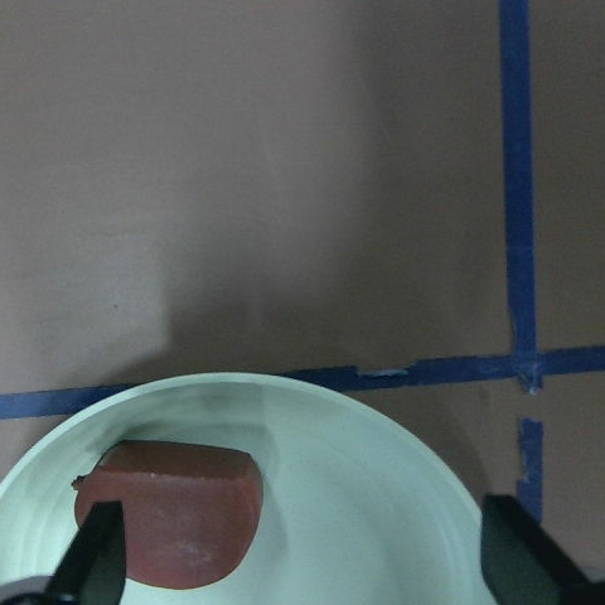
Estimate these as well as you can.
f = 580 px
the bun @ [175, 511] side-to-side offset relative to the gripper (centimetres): left by 3.7
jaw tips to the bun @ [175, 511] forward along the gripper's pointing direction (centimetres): 2.6
